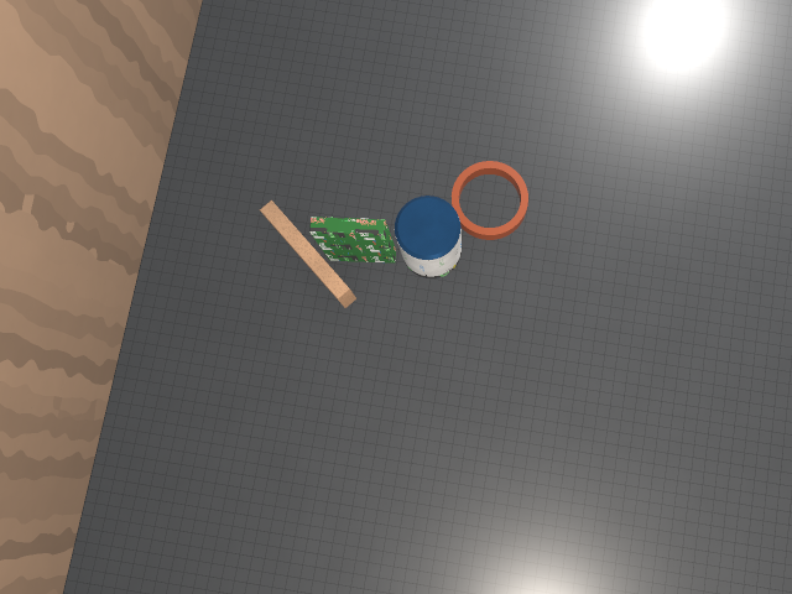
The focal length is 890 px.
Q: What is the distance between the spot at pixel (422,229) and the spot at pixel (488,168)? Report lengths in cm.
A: 15.4 centimetres
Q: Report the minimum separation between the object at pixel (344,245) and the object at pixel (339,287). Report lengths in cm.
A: 0.6 centimetres
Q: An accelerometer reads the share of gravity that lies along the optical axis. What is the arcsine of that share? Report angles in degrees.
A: 78 degrees
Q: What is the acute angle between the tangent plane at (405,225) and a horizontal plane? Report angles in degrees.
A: 1 degree
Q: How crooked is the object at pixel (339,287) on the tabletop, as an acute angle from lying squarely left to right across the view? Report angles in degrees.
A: 49 degrees
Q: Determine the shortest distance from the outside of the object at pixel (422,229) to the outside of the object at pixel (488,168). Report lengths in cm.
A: 0.9 centimetres
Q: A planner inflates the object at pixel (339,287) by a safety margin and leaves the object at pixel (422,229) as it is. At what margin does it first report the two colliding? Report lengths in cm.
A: 7.3 centimetres
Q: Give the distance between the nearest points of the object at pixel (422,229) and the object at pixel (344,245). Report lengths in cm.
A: 0.7 centimetres
